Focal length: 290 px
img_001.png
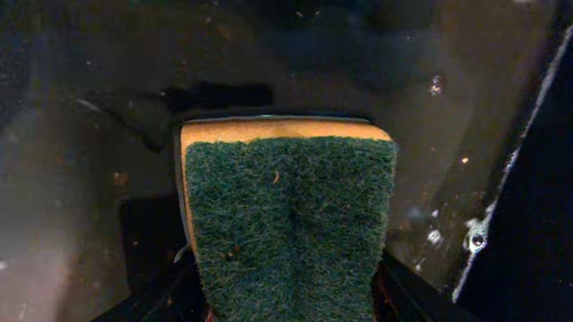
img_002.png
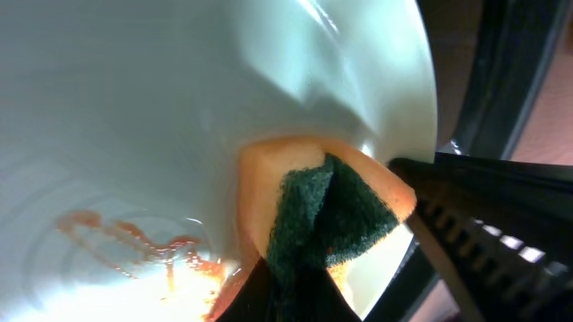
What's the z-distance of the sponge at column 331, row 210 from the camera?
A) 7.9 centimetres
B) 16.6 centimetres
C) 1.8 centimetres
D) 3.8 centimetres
A
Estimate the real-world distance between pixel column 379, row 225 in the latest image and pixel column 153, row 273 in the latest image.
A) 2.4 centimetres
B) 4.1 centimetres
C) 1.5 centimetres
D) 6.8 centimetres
D
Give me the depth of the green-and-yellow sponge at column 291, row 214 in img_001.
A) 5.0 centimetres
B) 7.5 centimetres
B
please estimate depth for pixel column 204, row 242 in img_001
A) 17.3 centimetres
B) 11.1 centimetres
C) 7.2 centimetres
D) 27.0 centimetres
C
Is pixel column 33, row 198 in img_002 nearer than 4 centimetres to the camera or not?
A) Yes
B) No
B
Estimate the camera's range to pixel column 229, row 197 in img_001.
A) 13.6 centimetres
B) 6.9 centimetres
B
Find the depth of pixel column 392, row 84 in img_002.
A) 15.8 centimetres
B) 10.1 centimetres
B
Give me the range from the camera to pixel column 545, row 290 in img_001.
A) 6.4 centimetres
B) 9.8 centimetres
B
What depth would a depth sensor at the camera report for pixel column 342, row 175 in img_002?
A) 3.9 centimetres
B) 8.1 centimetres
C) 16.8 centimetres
B
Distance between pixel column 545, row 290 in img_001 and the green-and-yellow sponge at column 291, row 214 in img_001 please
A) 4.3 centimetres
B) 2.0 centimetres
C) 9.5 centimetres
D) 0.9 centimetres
C
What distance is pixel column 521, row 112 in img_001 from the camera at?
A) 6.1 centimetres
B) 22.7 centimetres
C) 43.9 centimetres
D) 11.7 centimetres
D
